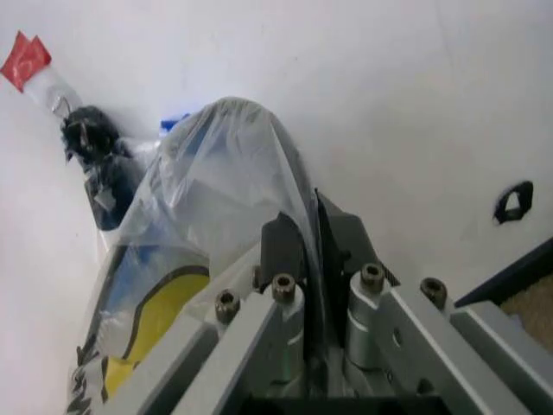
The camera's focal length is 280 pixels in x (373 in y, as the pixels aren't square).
Of the two, the spot at (409, 211) and the spot at (448, 84), which one is farther back? Reply in plain English.
Answer:
The spot at (409, 211).
I'd like the distance from the camera to the spot at (407, 54). A rough figure will do. Reply in plain English.
Answer:
It's about 333 millimeters away.
What's the camera depth reading for the spot at (402, 218)? A rough figure will do. Reply in plain English.
Answer:
I'd say 424 millimeters.
Is the spot at (267, 20) more in the foreground than the spot at (192, 237)?
Answer:
No.
How far is the spot at (513, 216) from where the picture was taken? A rough figure will do. Reply in plain English.
Answer:
431 millimeters, roughly.
Calculate the distance from the spot at (448, 84) to the spot at (407, 54). A rough figure will do. Reply in plain English.
Answer:
roughly 64 millimeters
Give the 3D distance separating the spot at (192, 237) and the spot at (267, 20). A rough figure will do. Reply in plain English.
Answer:
Estimated: 213 millimeters.
